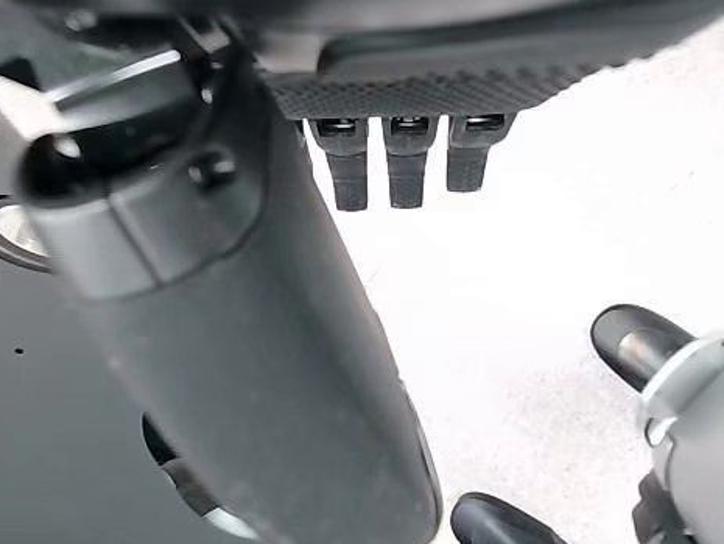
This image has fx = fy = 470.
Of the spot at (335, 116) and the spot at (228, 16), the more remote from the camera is the spot at (335, 116).
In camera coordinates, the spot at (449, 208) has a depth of 51 cm.
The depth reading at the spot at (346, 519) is 7 cm.
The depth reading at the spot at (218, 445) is 6 cm.
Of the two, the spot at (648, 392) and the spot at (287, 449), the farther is the spot at (648, 392).
